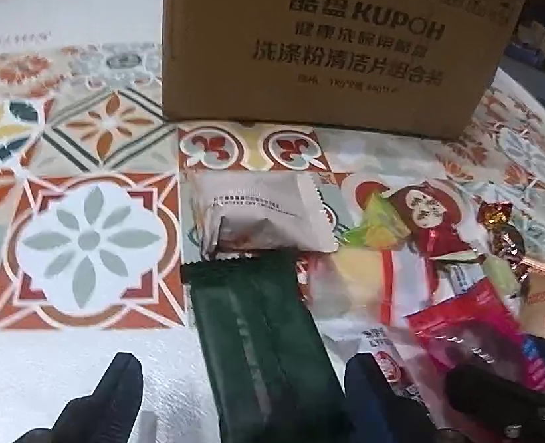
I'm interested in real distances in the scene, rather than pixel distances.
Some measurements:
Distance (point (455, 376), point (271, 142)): 178 millimetres
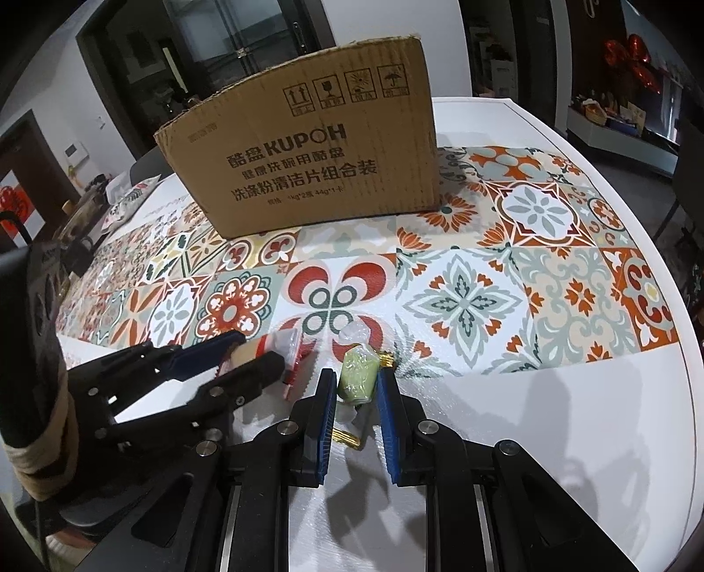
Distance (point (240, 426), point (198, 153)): 218 millimetres
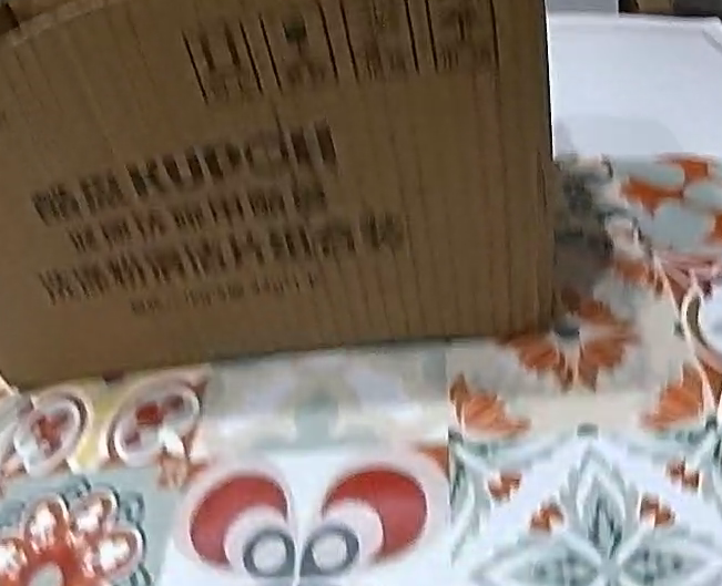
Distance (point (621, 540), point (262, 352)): 147 millimetres
